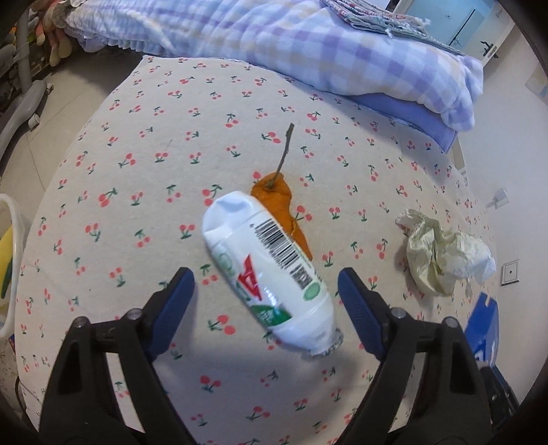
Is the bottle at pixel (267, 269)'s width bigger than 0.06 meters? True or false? false
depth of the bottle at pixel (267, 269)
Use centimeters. 11.0
